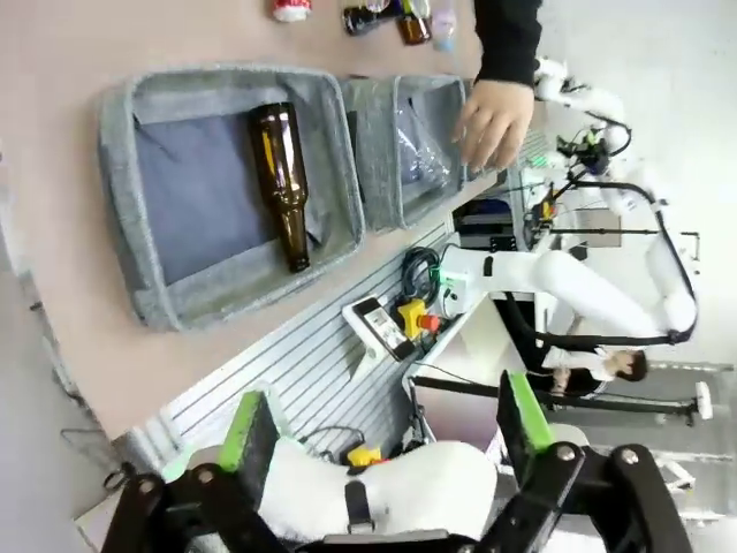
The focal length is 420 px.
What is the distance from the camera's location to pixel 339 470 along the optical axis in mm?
515

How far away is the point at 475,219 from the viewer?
96.82 inches

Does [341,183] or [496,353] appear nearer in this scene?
[341,183]

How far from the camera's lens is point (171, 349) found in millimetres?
385

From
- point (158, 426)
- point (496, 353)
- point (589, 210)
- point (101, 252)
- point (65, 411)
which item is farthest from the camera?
point (589, 210)

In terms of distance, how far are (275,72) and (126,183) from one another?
0.197m

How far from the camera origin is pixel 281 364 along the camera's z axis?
703mm

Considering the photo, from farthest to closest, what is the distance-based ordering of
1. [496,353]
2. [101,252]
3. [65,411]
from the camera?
[496,353]
[65,411]
[101,252]

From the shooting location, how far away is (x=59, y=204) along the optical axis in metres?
0.280

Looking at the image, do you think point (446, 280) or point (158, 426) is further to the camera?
point (446, 280)

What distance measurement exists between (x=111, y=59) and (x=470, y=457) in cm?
57.4

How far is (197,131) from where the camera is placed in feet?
1.271

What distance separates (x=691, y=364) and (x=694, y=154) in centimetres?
200.1

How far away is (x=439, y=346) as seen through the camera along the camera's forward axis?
1.112 m

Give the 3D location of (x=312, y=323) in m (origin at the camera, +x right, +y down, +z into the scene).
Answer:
(-0.104, 0.075, 0.769)

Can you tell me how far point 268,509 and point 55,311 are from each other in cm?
35.4

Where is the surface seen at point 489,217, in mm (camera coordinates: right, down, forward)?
(715, -388, 2383)

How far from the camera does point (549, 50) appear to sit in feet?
9.572

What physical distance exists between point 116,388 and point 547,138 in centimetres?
328.7

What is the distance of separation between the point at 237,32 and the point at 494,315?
3.876 ft

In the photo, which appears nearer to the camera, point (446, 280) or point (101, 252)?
point (101, 252)

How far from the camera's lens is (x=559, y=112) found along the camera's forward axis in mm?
2905

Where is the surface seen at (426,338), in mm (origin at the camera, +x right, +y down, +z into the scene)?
(159, 152, 1139)
